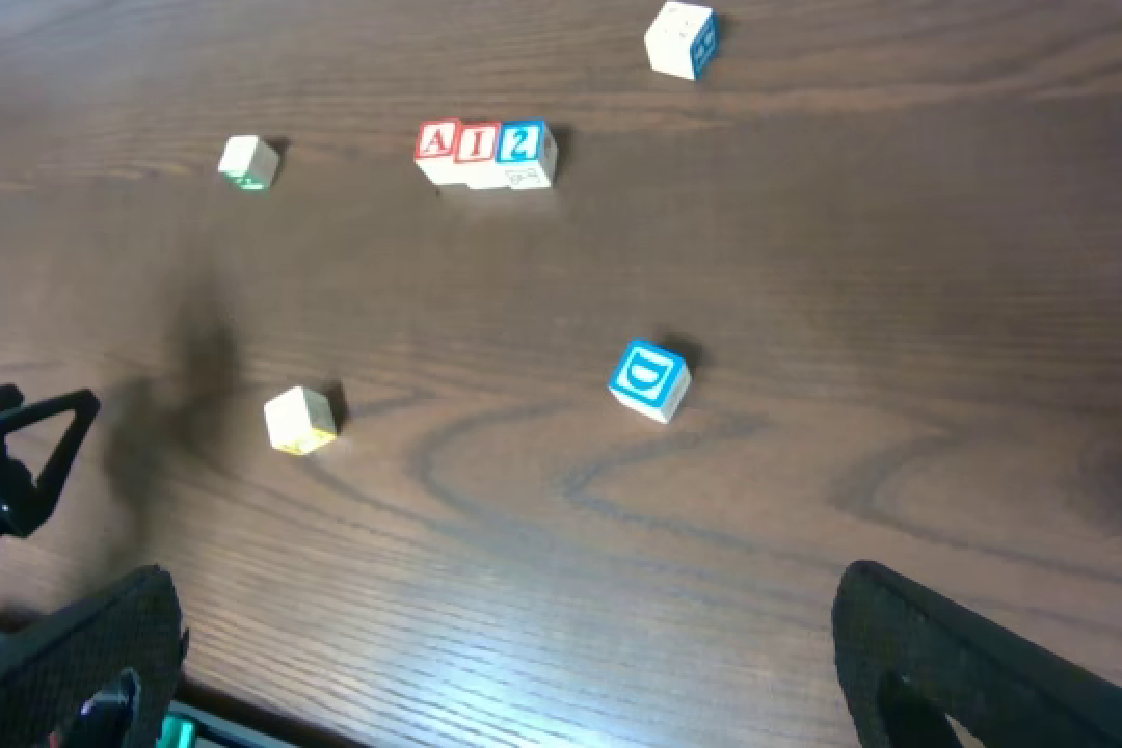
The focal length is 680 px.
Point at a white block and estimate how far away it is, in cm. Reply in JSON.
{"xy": [528, 148], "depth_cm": 41.2}
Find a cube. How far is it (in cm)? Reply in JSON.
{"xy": [298, 412], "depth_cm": 42.0}
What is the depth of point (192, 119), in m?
0.61
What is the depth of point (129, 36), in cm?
69.7
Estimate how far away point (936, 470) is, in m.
0.30
